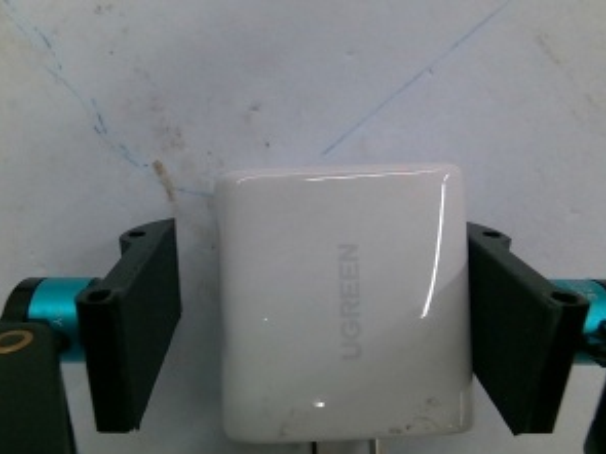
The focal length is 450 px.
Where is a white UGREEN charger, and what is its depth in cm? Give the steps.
Pixel: (346, 272)
Edges: (339, 167), (348, 438)
Span in pixels = √((348 − 339)² + (438 − 167)²) = 271 px
Real span ≈ 5.1 cm
Distance = focal length × real span ÷ span in pixels = 450 × 5.1 ÷ 271 = 8.5 cm
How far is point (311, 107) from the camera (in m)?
0.107
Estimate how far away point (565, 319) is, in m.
0.062
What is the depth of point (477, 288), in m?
0.078
